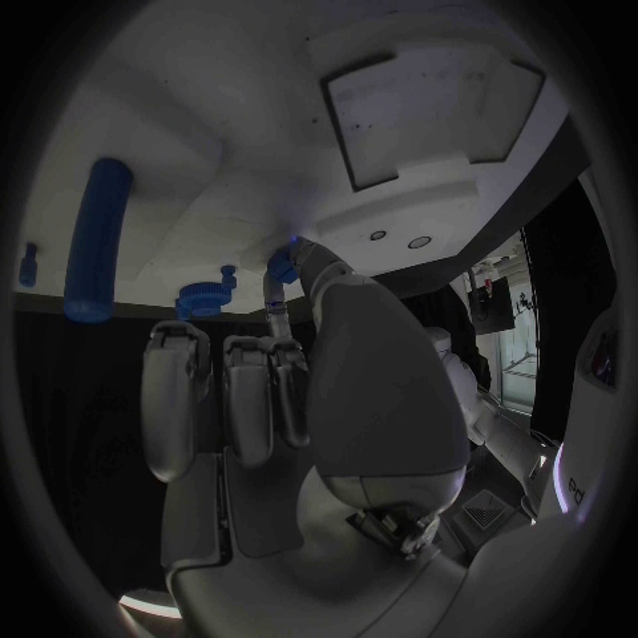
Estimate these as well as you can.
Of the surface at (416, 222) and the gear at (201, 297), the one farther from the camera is the gear at (201, 297).
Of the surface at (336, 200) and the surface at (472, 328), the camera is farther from the surface at (472, 328).
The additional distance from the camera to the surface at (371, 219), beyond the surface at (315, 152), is 4.6 centimetres.
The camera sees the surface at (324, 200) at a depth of 9.2 centimetres.
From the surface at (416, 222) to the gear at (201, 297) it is 20.1 centimetres.
